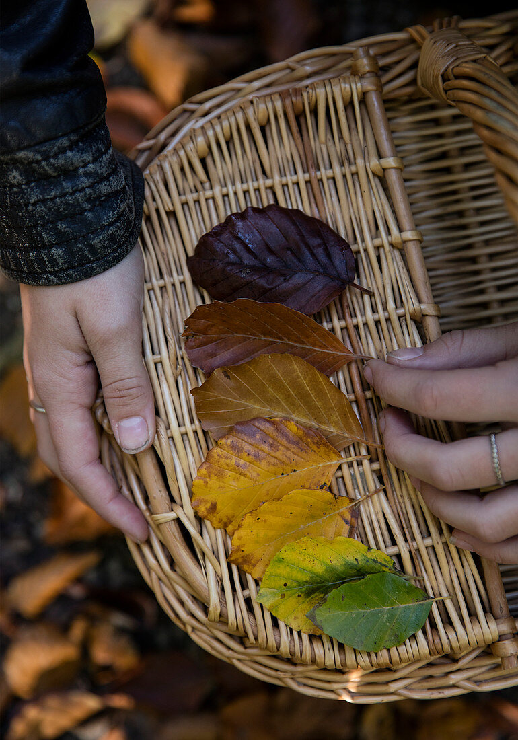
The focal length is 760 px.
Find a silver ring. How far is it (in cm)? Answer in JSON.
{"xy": [496, 459], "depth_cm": 26.4}
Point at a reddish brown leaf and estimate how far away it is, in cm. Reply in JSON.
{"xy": [258, 335], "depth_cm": 29.6}
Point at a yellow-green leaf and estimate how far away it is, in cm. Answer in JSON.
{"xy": [276, 397], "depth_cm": 29.5}
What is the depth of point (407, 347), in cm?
30.4
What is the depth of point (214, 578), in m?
0.299
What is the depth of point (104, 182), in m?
0.290
